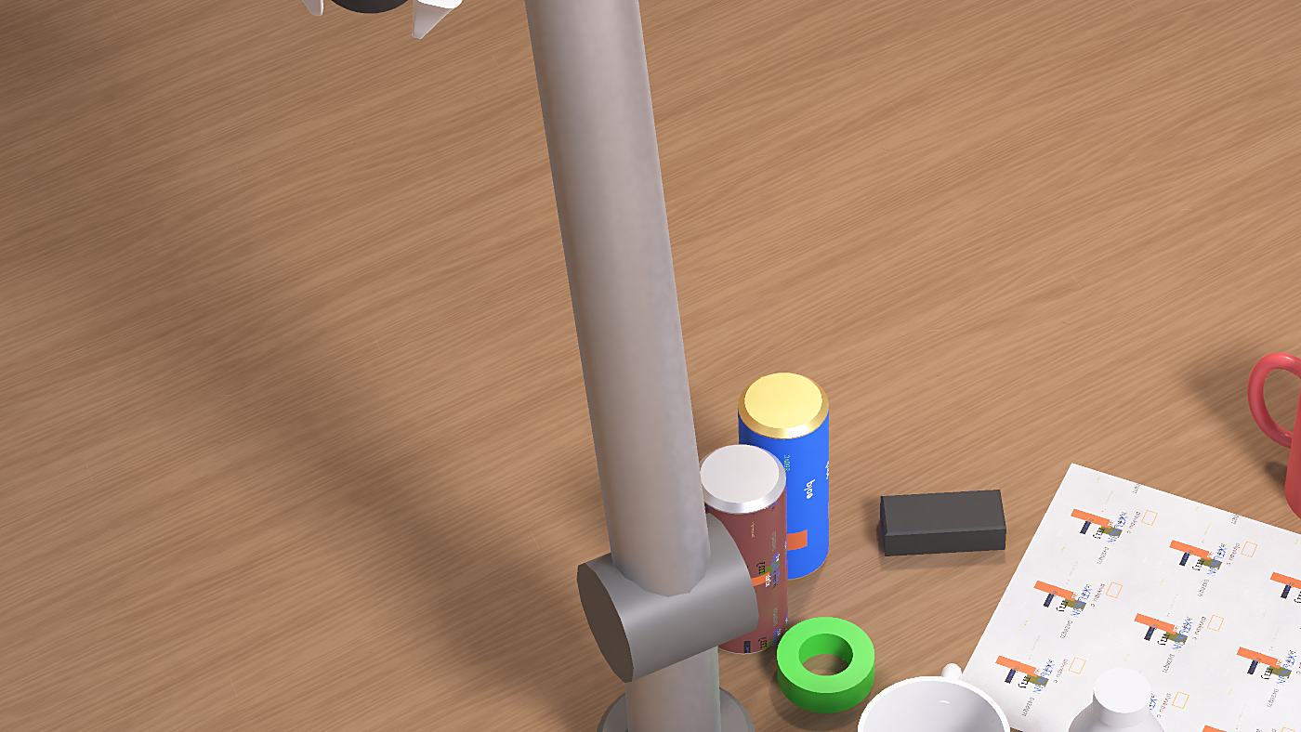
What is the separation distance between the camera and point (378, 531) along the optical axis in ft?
6.244

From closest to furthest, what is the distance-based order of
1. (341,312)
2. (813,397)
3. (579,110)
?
(579,110) < (813,397) < (341,312)

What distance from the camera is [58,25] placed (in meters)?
2.268

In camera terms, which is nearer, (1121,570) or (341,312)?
(1121,570)

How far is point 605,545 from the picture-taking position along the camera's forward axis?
1888 mm

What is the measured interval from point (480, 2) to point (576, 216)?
0.820 meters

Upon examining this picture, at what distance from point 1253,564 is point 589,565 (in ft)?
1.498

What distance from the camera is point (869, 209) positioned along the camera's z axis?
6.862 ft

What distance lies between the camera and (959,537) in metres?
1.860

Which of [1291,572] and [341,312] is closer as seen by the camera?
[1291,572]

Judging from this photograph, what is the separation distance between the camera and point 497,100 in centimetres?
218.7

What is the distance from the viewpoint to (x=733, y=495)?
5.683 feet

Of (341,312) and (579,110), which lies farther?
(341,312)

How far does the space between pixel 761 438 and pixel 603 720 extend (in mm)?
186

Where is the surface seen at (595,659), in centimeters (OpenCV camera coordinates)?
(-3.3, 17.5, 182.5)

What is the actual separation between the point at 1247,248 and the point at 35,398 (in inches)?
31.83

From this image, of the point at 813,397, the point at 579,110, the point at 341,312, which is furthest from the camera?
the point at 341,312

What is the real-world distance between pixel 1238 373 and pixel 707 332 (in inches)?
13.56

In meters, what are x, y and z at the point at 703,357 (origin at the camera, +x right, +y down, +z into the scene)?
(0.034, -0.006, 1.999)

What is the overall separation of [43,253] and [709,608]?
0.680 metres

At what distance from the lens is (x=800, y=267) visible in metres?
2.054

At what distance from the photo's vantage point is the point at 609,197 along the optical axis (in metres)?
1.462

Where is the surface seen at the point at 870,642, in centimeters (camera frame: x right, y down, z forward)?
(12.9, 16.3, 180.1)
